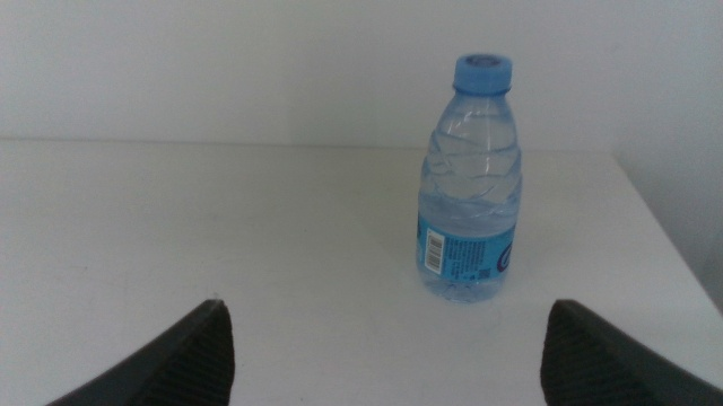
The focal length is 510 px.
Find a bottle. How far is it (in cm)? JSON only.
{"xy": [470, 187], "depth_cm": 30.3}
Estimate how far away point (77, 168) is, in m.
0.518
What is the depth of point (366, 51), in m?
0.505
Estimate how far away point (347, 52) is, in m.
0.507
